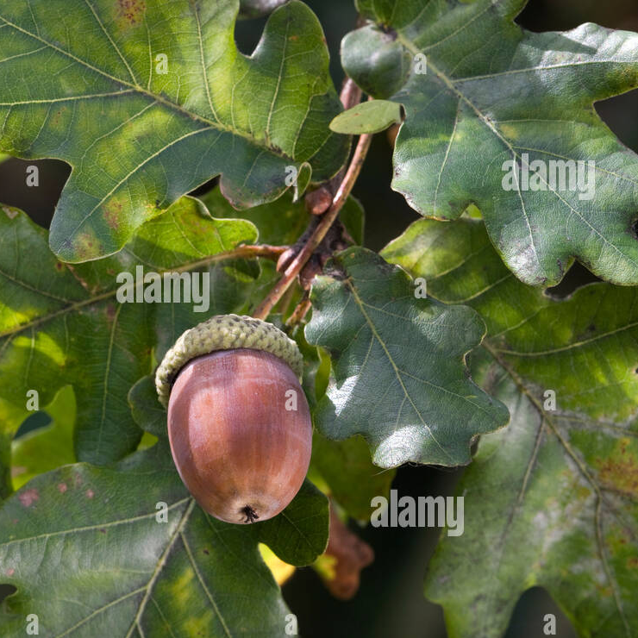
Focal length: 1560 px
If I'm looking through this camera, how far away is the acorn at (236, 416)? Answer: roughly 20.0 cm
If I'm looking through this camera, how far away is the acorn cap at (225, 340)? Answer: roughly 21.1 cm
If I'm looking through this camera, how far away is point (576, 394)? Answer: roughly 22.5 cm
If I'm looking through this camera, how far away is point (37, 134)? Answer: roughly 21.3 cm
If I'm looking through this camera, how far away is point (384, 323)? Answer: roughly 20.8 cm
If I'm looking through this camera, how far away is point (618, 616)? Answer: roughly 22.3 cm
